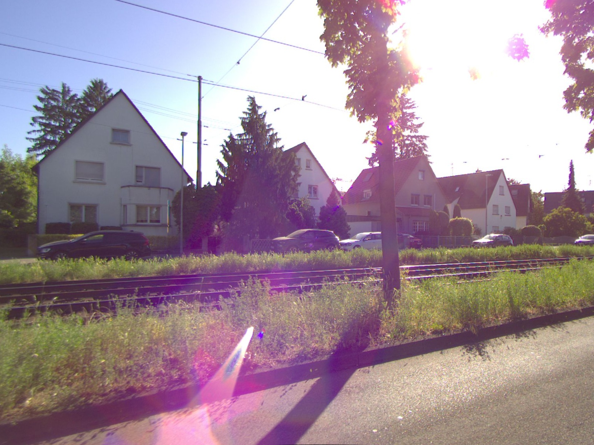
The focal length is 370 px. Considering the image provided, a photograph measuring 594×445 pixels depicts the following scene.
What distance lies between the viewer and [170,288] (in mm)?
9491

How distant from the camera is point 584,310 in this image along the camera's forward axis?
20.6 feet

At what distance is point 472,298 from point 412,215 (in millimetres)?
33979

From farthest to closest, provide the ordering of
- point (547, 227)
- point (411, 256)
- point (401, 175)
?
point (547, 227)
point (401, 175)
point (411, 256)

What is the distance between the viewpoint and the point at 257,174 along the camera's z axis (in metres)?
27.2

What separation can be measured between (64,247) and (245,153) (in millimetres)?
13577

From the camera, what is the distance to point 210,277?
1149cm

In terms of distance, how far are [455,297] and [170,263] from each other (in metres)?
9.41

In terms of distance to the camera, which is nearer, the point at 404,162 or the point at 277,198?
the point at 277,198

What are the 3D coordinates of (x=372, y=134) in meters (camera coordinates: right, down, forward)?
(1.34, -1.50, 6.43)

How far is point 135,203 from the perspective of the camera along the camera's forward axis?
26720mm

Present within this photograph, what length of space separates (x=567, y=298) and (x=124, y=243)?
17578 mm

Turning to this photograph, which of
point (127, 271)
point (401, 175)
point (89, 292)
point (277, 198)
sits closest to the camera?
point (89, 292)

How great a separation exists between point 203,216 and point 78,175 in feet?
32.6

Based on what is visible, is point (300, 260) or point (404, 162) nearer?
point (300, 260)

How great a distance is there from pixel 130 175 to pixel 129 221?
350 cm

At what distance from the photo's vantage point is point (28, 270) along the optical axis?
10762mm

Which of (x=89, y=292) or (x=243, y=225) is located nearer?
(x=89, y=292)

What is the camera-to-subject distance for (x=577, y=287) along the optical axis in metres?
7.14

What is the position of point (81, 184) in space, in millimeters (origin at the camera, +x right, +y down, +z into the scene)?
(-14671, -2515, 26145)

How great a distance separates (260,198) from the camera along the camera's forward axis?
26945 mm

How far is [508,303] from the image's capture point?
579 cm

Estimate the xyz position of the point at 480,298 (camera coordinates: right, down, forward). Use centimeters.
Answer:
(292, 116, 560)
